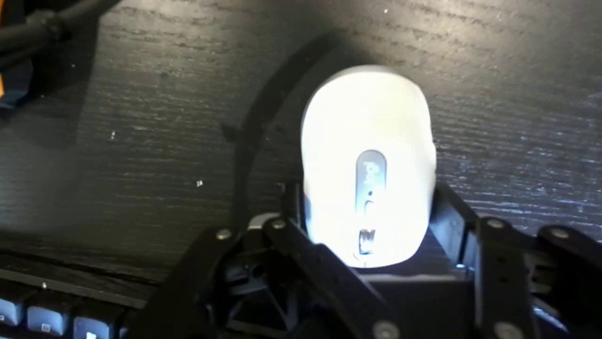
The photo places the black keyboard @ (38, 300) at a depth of 17.0 centimeters.
